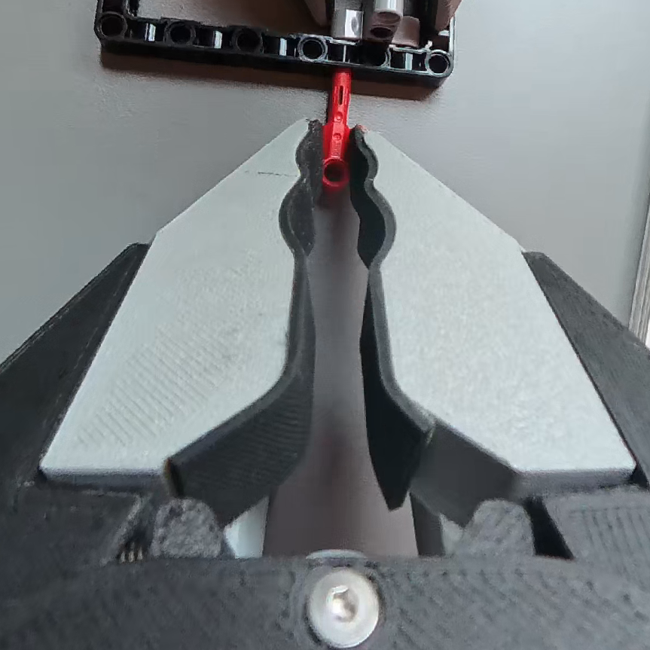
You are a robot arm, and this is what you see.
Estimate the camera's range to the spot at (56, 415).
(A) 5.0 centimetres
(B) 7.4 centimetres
B
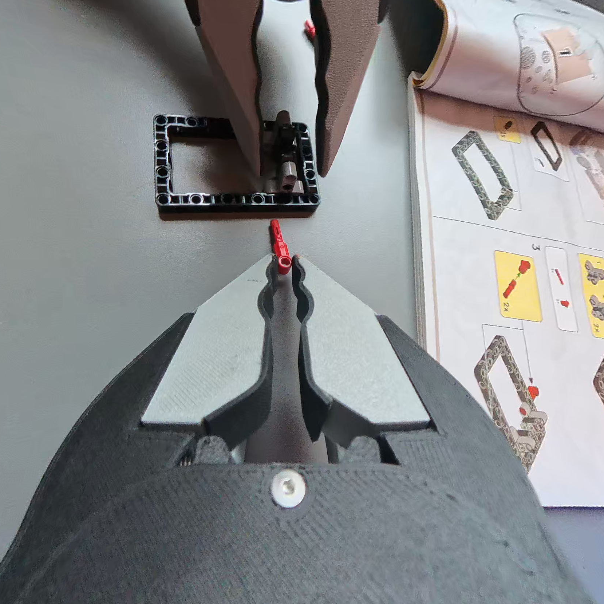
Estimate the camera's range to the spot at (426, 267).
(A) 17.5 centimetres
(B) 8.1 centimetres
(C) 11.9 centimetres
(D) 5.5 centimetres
A
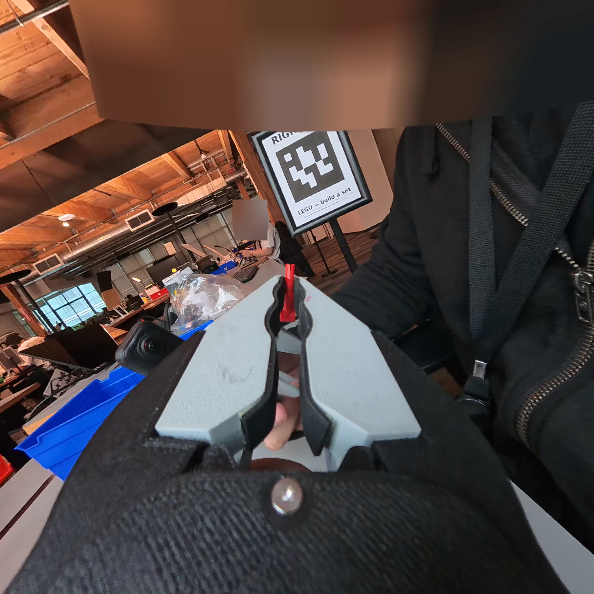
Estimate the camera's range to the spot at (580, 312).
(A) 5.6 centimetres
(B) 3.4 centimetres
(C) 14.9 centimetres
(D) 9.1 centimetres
C
